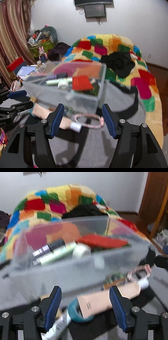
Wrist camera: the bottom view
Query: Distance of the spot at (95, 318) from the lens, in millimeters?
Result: 146
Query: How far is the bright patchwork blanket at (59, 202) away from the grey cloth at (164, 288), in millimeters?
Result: 831
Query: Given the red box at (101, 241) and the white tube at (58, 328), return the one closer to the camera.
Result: white tube
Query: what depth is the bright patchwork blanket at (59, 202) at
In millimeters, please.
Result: 748
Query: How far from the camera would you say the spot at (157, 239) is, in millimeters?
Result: 1298
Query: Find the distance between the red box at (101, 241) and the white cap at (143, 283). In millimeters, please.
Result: 132
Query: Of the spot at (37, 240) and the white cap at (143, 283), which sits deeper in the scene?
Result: spot at (37, 240)
